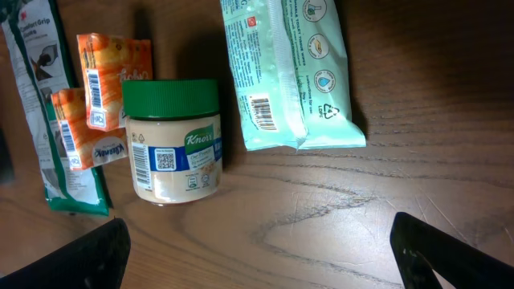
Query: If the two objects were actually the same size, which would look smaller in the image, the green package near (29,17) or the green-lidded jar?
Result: the green package
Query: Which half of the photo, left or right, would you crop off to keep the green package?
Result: right
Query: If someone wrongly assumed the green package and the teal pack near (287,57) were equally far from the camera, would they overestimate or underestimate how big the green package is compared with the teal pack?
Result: underestimate
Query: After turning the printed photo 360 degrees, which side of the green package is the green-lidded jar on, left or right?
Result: right
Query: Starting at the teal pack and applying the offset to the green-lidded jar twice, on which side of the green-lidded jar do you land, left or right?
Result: left
